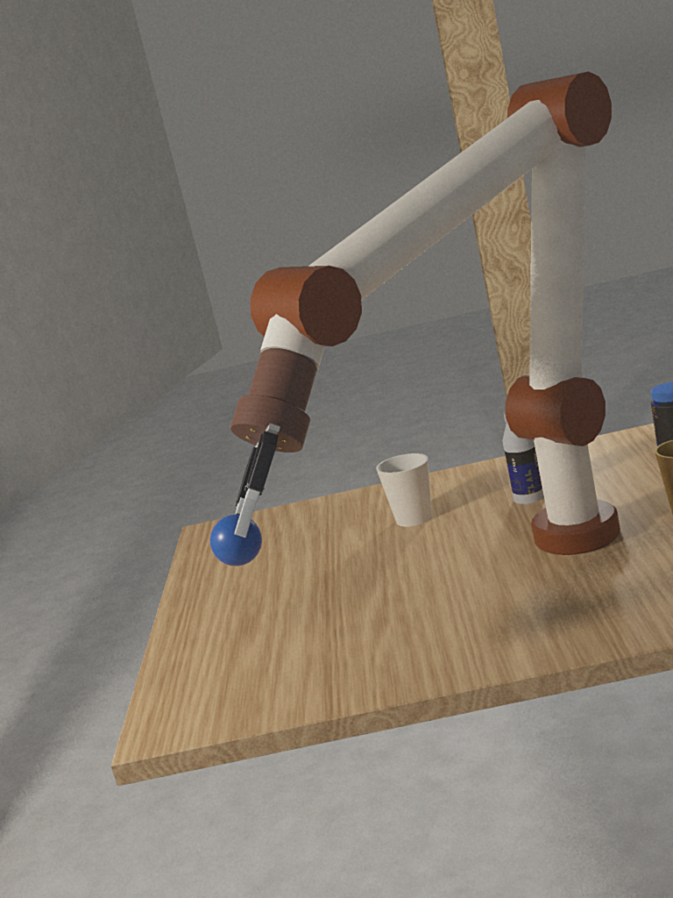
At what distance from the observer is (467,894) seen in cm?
189.3

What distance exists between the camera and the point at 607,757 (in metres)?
2.162

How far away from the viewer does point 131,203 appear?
5.923 meters

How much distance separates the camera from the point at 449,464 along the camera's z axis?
3.935 metres

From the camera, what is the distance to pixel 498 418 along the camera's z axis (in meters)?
4.300

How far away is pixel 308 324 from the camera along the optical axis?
1.275 meters

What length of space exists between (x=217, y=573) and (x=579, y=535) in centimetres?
57.0

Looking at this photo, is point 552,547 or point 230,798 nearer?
point 552,547

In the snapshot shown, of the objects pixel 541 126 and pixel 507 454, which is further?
pixel 507 454

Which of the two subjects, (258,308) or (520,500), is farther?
(520,500)

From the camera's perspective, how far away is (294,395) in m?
1.269

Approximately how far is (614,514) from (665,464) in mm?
96

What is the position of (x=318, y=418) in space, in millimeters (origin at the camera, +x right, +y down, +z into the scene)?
(-77, -129, 4862)

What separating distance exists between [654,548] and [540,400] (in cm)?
24.8

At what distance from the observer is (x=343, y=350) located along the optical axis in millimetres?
6016

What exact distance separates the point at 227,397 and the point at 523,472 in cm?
395.5

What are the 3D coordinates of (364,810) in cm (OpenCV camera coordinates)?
(5.4, 69.1, 217.5)
